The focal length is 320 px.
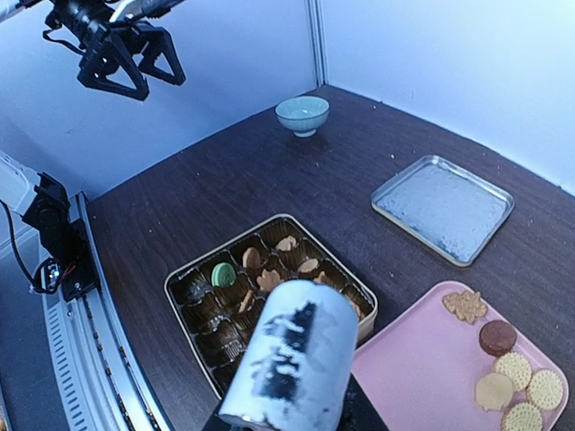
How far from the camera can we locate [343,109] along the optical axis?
726 mm

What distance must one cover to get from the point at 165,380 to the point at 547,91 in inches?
29.02

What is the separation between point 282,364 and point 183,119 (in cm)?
73.5

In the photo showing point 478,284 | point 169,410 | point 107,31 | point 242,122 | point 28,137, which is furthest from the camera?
point 242,122

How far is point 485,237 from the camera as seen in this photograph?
1.304 feet

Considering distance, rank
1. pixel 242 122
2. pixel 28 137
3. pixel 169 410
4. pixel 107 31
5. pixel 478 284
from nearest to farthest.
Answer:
1. pixel 107 31
2. pixel 169 410
3. pixel 478 284
4. pixel 28 137
5. pixel 242 122

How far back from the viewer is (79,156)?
58.9cm

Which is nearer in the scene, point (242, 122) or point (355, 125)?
point (355, 125)

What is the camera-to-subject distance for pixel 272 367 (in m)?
0.06

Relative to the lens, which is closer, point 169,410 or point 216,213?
point 169,410

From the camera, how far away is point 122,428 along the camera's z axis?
0.27 meters

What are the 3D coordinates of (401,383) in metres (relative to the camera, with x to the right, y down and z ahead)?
(0.117, 0.172, 0.279)

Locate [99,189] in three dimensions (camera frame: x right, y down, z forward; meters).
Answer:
(-0.442, -0.062, 0.656)

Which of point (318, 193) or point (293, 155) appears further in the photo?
point (293, 155)

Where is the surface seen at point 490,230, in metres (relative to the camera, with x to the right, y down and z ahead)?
(0.301, 0.022, 0.404)

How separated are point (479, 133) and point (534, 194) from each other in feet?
0.63

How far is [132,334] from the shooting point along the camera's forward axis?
364mm

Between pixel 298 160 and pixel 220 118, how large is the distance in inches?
11.50

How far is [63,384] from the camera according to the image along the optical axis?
306mm

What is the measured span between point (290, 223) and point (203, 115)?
0.47 meters

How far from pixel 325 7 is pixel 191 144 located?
0.51 meters

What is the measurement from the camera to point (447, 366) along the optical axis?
0.923ft

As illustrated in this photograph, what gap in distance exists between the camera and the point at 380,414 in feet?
0.85
